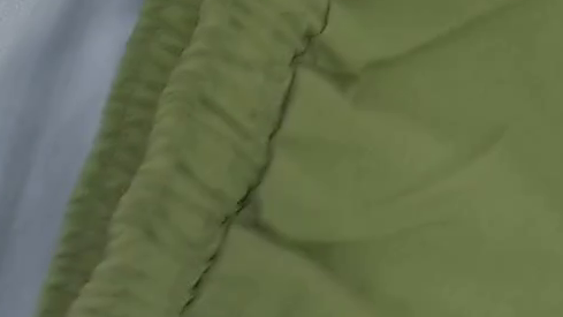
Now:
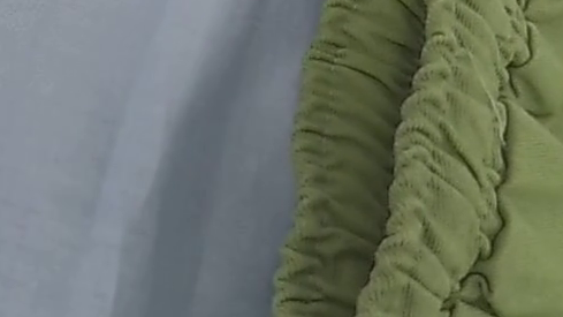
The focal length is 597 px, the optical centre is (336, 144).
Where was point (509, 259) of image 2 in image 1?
[274, 193]
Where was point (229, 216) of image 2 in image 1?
[48, 144]
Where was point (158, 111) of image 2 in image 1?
out of view
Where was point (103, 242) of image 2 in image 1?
out of view
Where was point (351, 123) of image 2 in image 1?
[138, 70]
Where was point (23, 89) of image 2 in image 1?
out of view
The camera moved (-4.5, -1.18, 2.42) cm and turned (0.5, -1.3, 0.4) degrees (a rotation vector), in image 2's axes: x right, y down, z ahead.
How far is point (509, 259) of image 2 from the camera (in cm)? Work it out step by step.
In image 1: (274, 193)
Lens distortion: small
Without the rotation = (274, 193) rotated by (-0.5, 1.3, -0.4) degrees = (288, 199)
Disparity in x = 288 − 509 = -221 px
Pixels from centre = 288 − 336 = -48 px
Depth = (focal length × move right − pixels from centre × move ahead) / disparity = (597 × (-4.5) − (-48) × 2.42) / (-221) = (-2686.5 − (-116.16)) / (-221) = -2570.34 / (-221) = 11.6 cm
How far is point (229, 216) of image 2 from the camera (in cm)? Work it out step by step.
In image 1: (48, 144)
Lens distortion: too large to triangulate
Depth by eye ≈ 11.0 cm
